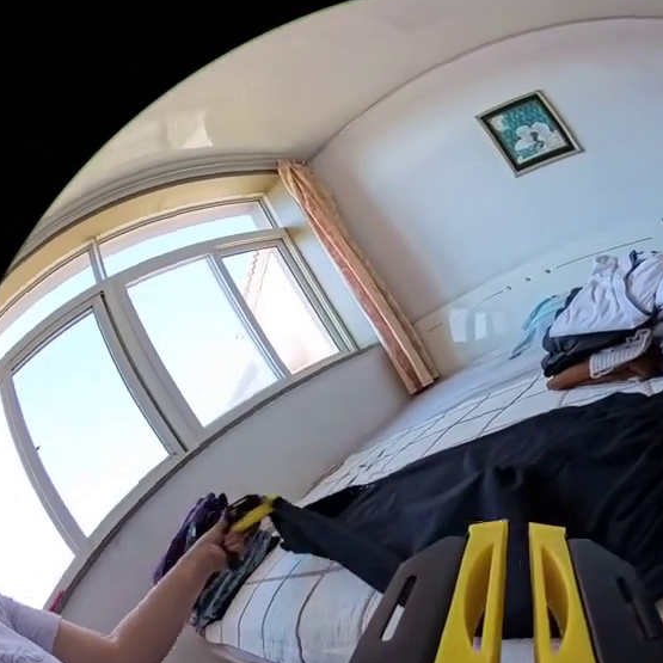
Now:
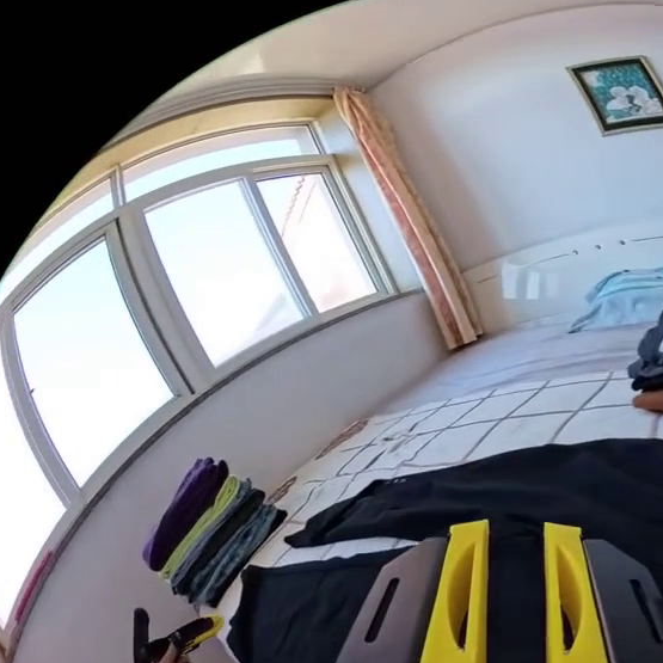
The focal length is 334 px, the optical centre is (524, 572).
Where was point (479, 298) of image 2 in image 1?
[431, 344]
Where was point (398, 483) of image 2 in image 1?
[370, 487]
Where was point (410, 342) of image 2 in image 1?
[374, 391]
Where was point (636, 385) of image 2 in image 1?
[547, 373]
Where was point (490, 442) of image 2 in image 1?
[439, 443]
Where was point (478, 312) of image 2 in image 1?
[431, 357]
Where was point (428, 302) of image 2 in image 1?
[385, 353]
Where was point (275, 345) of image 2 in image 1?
[256, 404]
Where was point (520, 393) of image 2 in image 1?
[466, 407]
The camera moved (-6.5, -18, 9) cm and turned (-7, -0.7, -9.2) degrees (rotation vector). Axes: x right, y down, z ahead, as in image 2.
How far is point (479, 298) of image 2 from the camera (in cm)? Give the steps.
Same point in image 1: (431, 344)
Lens distortion: too large to triangulate
Estimated depth ≈ 164.6 cm
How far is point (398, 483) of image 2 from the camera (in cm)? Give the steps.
Same point in image 1: (370, 487)
Lens distortion: too large to triangulate
Estimated depth ≈ 61.7 cm
